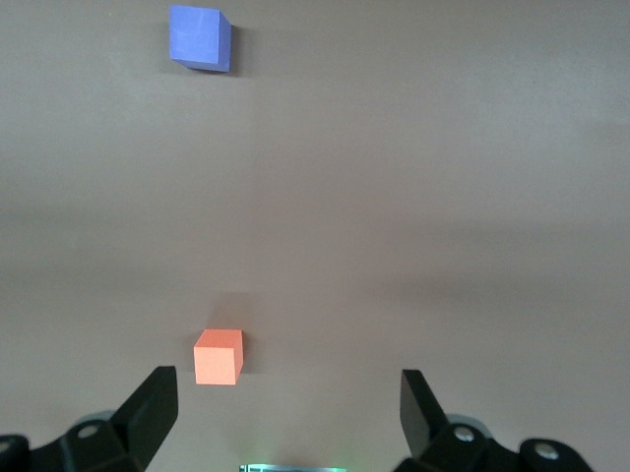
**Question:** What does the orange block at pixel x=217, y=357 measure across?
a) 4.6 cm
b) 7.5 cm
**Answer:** b)

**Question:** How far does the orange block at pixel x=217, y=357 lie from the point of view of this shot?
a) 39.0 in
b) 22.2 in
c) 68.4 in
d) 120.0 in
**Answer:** b)

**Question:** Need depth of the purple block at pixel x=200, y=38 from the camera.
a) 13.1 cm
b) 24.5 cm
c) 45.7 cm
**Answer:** c)

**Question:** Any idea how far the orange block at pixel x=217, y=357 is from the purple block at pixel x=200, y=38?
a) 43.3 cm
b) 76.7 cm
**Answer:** a)

